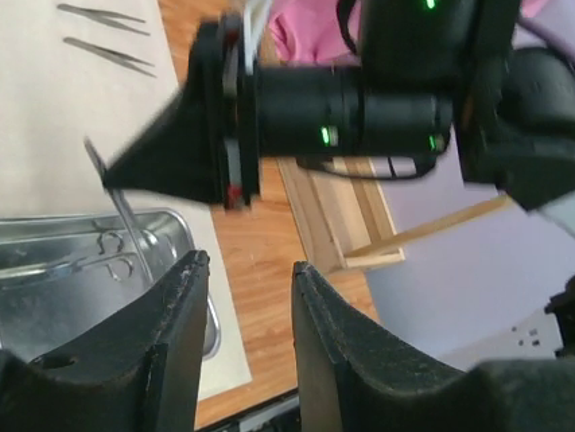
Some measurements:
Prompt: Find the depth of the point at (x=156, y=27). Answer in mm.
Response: The point at (x=156, y=27) sits 699 mm from the camera.

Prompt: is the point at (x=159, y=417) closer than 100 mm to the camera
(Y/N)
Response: Y.

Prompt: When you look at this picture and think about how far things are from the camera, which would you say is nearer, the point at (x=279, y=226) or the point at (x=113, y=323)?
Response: Looking at the point at (x=279, y=226) and the point at (x=113, y=323), the camera sits closer to the point at (x=113, y=323).

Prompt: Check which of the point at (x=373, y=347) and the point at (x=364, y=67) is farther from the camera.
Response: Of the point at (x=373, y=347) and the point at (x=364, y=67), the one with the larger depth is the point at (x=364, y=67).

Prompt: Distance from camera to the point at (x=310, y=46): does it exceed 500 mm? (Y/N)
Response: Y.

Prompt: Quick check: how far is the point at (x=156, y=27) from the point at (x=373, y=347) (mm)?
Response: A string stretched from the point at (x=156, y=27) to the point at (x=373, y=347) would measure 699 mm.

